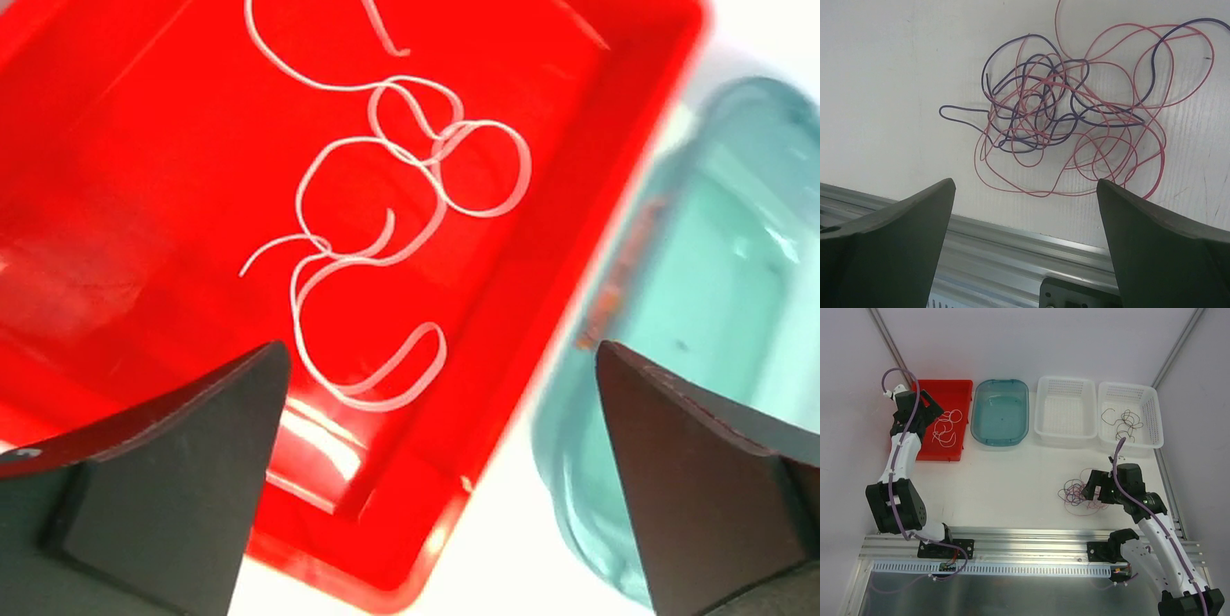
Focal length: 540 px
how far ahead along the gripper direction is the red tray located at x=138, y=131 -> To be level with the red tray located at x=138, y=131, the gripper must still advance 7.3 inches.
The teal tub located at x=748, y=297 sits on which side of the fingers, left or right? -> Compared with the jaws, the teal tub located at x=748, y=297 is off to the right.
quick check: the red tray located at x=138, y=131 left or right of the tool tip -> The side of the gripper that the red tray located at x=138, y=131 is on is the left.
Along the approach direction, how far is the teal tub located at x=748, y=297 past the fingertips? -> Moving straight along its axis, the tool tip reaches the level of the teal tub located at x=748, y=297 after 8.8 inches.
